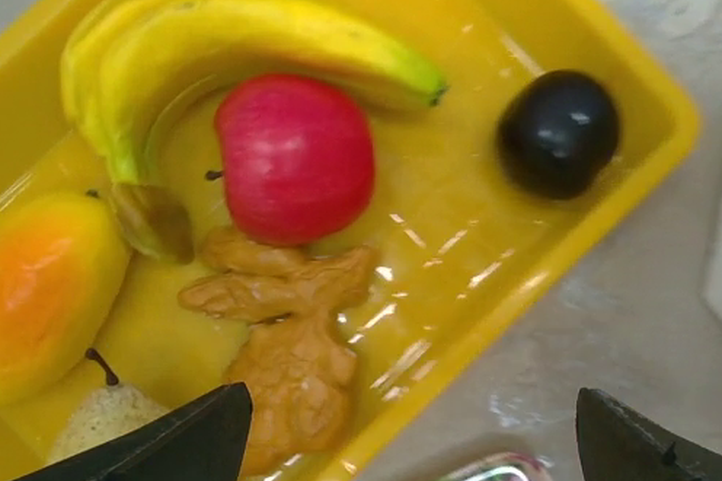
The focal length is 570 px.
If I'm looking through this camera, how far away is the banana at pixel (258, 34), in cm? 24.2 centimetres
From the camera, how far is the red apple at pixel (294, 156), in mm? 238 millimetres
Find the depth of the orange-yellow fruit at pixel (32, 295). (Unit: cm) 25.4 centimetres
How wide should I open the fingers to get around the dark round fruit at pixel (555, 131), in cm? 5.3 centimetres
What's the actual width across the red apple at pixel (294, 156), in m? 0.065 metres
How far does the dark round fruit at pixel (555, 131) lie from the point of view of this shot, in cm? 26.0 centimetres
